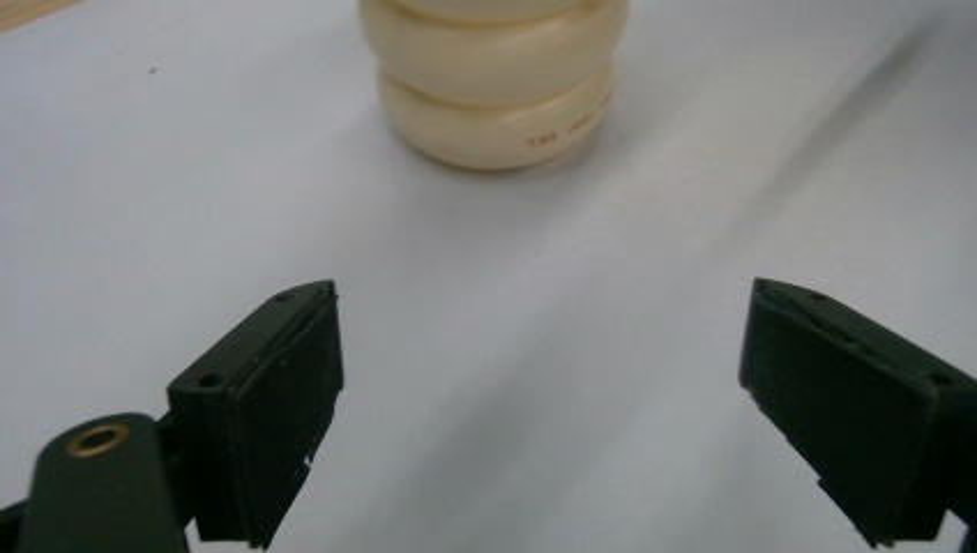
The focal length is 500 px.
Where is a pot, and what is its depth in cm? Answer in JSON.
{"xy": [496, 93], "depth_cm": 17.3}
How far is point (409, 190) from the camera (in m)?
0.21
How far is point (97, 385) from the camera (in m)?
0.17
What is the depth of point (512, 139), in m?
0.19
